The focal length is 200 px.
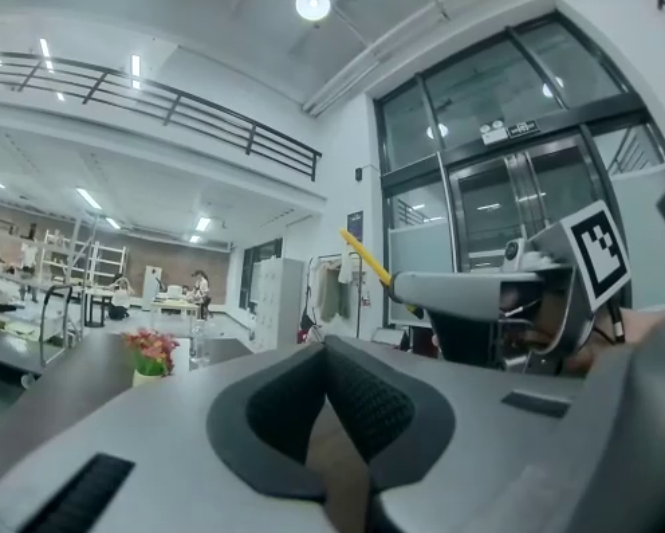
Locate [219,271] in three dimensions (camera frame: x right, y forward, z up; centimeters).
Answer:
(-392.3, 648.3, -25.1)

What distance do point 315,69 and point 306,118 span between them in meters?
1.103

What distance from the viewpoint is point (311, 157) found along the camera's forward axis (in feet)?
11.442

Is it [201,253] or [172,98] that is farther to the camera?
[201,253]

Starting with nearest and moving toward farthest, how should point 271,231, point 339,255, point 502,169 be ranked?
point 502,169 < point 339,255 < point 271,231

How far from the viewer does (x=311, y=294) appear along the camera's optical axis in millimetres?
2879

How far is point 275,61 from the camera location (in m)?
2.683

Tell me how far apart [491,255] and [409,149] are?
1885 mm

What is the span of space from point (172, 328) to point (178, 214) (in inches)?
109.45

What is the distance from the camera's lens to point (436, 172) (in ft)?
7.399

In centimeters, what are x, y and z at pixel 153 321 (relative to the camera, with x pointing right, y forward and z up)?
(-423.6, 384.5, -143.8)

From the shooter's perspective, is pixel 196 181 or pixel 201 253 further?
pixel 201 253

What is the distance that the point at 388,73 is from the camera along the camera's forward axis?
2406 mm

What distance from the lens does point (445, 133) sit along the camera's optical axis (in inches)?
85.66

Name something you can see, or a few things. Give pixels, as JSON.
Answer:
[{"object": "knife", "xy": [366, 258]}]

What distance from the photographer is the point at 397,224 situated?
275.9cm

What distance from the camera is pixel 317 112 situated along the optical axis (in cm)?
346.7

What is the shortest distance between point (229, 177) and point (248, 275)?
4134 mm
